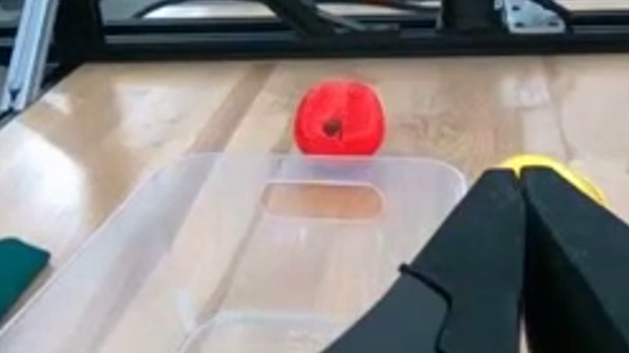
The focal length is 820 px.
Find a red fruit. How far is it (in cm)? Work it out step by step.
Position in the image: (338, 110)
Edge pixels: (295, 118), (384, 118)
Span in the image = 384 − 295 = 89 px
Real span ≈ 5.7 cm
Distance = focal length × real span ÷ span in the image = 820 × 5.7 ÷ 89 = 52.5 cm
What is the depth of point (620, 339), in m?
0.063
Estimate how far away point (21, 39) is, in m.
0.685
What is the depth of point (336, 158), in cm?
52.9
